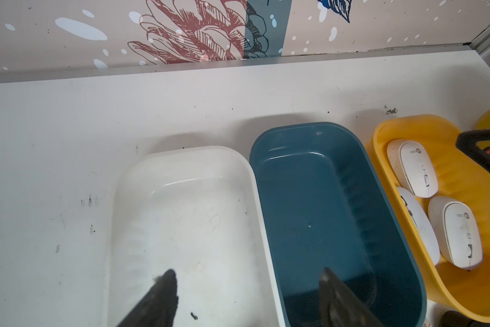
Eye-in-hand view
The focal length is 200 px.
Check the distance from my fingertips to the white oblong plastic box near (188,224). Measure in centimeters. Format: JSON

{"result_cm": 19.8}

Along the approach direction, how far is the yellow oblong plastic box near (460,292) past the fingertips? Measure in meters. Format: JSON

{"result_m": 0.106}

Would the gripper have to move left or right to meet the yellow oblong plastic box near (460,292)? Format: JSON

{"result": "right"}

